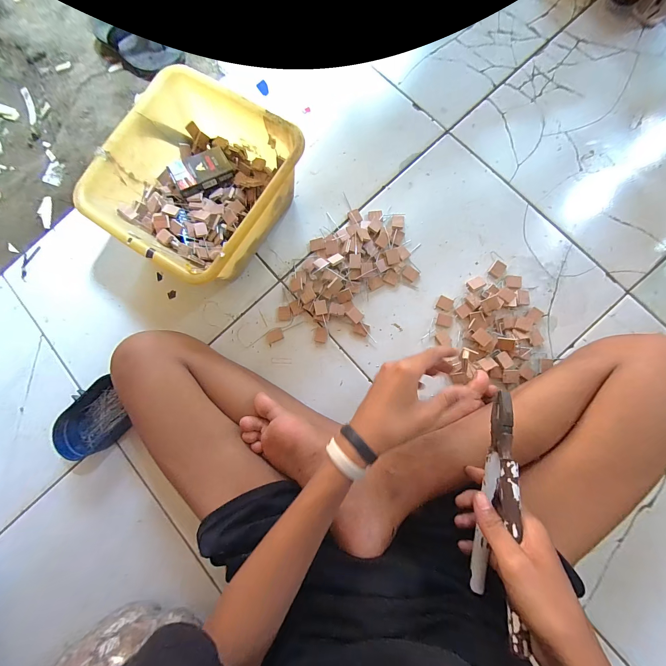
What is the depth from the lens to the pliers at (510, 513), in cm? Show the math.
Edges: (500, 389), (517, 656)
Real size across the view ≈ 27.7 cm
Size in pixels = √((517 − 500)² + (656 − 389)²) = 268 px
Focal length ≈ 290 px
Depth = focal length × real size ÷ size in pixels = 290 × 27.7 ÷ 268 = 30.0 cm
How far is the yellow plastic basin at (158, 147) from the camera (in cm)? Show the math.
Edges: (249, 98), (140, 255)
Real size across the view ≈ 31.0 cm
Size in pixels = √((249 − 140)² + (255 − 98)²) = 191 px
Depth = focal length × real size ÷ size in pixels = 290 × 31.0 ÷ 191 = 47.1 cm
